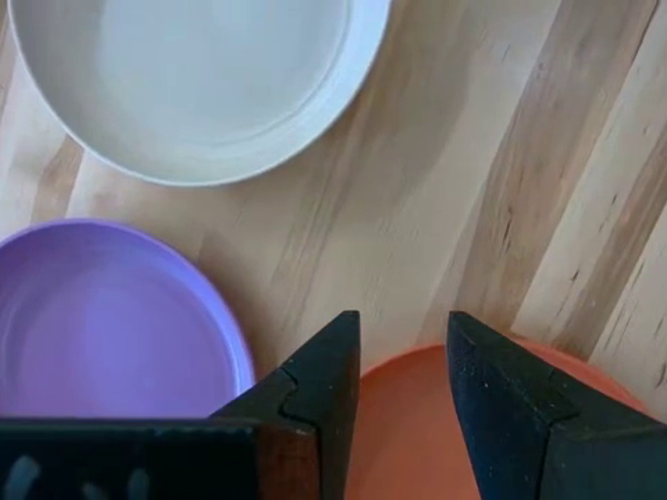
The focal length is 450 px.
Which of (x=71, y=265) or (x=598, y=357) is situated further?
(x=71, y=265)

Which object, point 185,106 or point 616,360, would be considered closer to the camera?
point 616,360

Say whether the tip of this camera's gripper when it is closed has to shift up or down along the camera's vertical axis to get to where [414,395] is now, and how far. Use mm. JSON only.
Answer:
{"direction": "down", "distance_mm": 59}

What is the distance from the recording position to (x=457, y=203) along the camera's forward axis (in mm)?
235

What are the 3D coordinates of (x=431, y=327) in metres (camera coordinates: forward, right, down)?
(0.244, 0.054, 0.042)

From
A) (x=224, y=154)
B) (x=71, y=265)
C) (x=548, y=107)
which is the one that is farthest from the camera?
(x=71, y=265)

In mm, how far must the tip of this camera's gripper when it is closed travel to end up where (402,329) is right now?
143

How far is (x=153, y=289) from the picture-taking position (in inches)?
10.71

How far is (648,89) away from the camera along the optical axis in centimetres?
21.1

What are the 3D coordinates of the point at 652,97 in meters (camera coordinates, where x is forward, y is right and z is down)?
(0.211, 0.159, -0.076)

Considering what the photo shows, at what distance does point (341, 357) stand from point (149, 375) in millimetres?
237

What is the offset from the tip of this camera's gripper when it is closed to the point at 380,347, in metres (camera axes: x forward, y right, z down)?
(0.143, 0.008, 0.035)

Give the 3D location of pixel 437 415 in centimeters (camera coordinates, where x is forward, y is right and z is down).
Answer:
(24.4, 5.7, 9.2)

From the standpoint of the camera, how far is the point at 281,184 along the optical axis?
0.255 meters

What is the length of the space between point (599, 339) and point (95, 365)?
0.294m

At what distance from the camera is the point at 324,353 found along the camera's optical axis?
0.080m

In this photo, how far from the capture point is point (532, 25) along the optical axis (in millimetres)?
220

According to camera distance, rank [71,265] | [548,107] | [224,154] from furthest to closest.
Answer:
[71,265], [224,154], [548,107]

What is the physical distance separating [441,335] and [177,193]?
17.1 centimetres

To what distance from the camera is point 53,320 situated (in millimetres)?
286

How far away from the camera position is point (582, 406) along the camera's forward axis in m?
0.060

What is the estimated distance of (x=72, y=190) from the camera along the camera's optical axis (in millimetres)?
283

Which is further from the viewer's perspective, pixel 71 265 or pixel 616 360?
pixel 71 265

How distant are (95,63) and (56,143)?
5.5cm

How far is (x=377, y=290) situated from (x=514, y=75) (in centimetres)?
13.4

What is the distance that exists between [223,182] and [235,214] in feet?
0.119

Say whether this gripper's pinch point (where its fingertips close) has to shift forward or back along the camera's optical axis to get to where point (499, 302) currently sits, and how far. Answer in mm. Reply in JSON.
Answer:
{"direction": "forward", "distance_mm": 127}
